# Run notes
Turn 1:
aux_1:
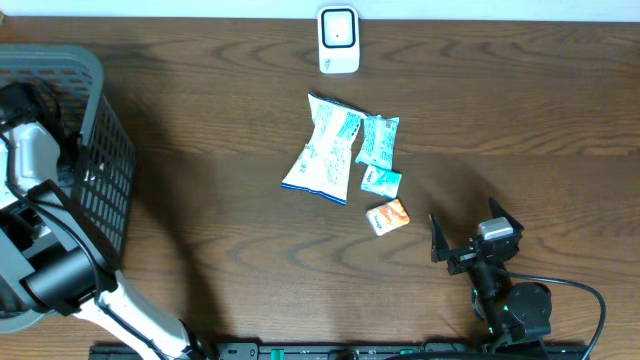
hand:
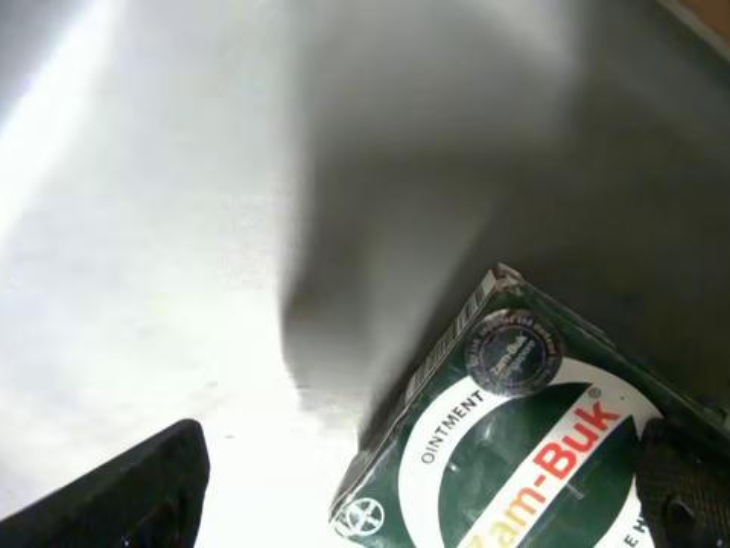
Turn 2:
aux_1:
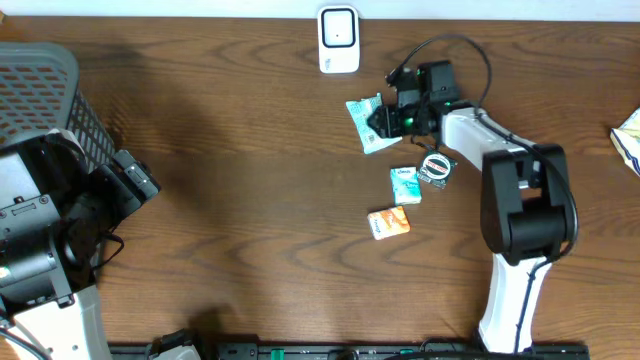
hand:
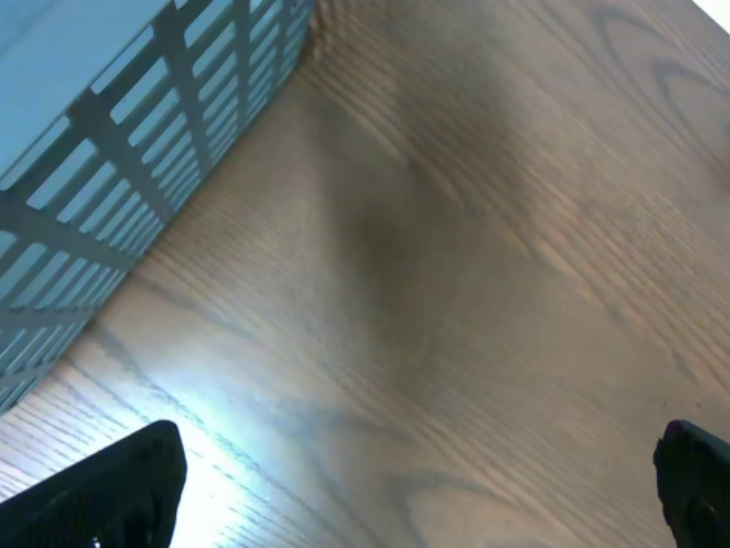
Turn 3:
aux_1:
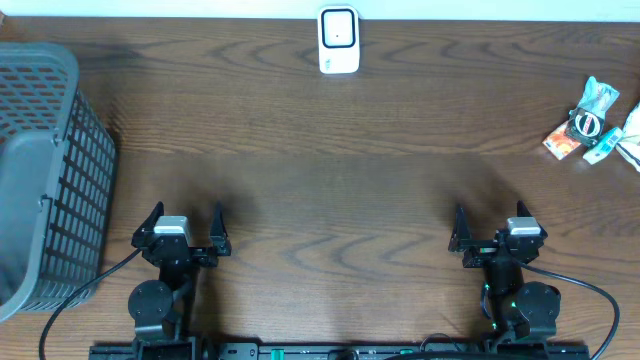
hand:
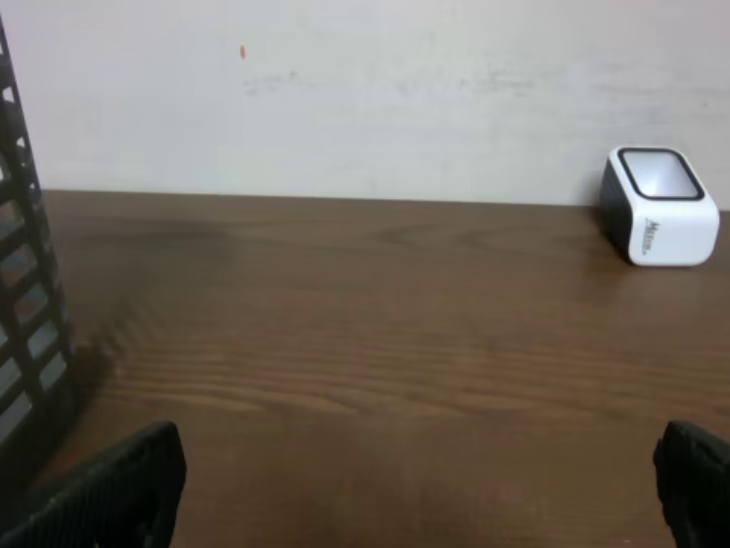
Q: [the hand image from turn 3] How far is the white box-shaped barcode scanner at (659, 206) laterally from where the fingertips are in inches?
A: right: 9.0
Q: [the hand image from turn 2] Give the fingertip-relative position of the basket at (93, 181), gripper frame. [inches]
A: left: 4.8, up: 0.9 and forward: 4.4
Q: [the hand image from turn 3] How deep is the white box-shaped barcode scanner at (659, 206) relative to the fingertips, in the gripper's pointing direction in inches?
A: 14.7
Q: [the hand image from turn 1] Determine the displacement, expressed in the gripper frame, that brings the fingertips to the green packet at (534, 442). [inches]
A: right: 0.9, up: 0.2 and back: 0.1
